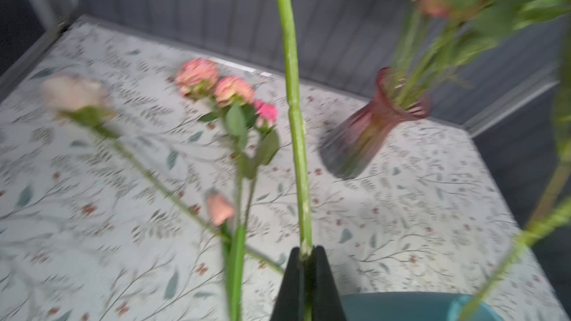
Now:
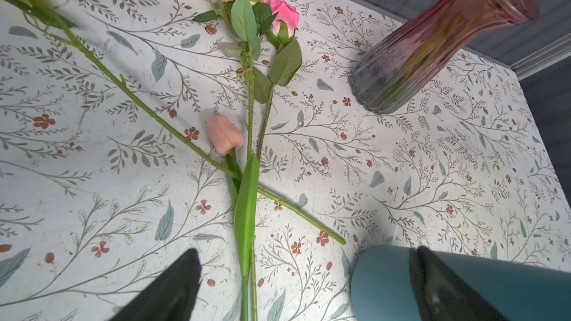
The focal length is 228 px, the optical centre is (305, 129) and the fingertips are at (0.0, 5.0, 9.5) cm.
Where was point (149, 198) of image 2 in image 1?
[160, 264]
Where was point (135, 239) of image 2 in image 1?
[148, 299]
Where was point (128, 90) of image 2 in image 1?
[151, 179]
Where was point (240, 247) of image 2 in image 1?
[230, 303]
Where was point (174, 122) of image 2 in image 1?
[182, 201]
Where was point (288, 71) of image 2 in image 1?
[269, 153]
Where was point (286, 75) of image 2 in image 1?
[267, 156]
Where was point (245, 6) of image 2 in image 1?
[237, 111]
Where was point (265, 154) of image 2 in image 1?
[251, 221]
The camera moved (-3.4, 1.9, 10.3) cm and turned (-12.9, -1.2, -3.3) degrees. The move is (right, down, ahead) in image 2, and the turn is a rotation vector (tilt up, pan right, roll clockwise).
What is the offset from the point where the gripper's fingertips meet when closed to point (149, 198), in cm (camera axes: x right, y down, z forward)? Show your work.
Same point in image 1: (160, 264)
Lens distortion: small
With the camera's turn undone = (160, 264) rotated by (12.9, 1.2, 3.3) degrees = (174, 194)
Shift in x = 174 - 149 = 25 px
Pixels from centre = 174 - 305 = -131 px
Depth = (focal length × move right - pixels from centre × move ahead) / shift = (228 × (-3.4) - (-131) × 10.3) / 25 = (-775.2 - (-1349.3)) / 25 = 574.1 / 25 = 23.0 cm
Right of the camera ≈ -15.8 cm
Down from the camera ≈ 6.5 cm
Offset = (right, down, depth) - fingertips = (-15.8, 6.5, 23.0) - (0.0, 5.0, 9.5) = (-15.8, 1.5, 13.5) cm
Is that point where the fingertips would close? no
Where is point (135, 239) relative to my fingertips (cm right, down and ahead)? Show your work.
Same point in image 1: (148, 299)
Lens distortion: small
With the camera's turn undone = (148, 299) rotated by (12.9, 1.2, 3.3) degrees = (166, 221)
Shift in x = 166 - 135 = 31 px
Pixels from centre = 166 - 305 = -139 px
Depth = (focal length × move right - pixels from centre × move ahead) / shift = (228 × (-3.4) - (-139) × 10.3) / 31 = (-775.2 - (-1431.7)) / 31 = 656.5 / 31 = 21.2 cm
Right of the camera ≈ -15.9 cm
Down from the camera ≈ 9.5 cm
Offset = (right, down, depth) - fingertips = (-15.9, 9.5, 21.2) - (0.0, 5.0, 9.5) = (-15.9, 4.5, 11.7) cm
Is that point where the fingertips would close? no
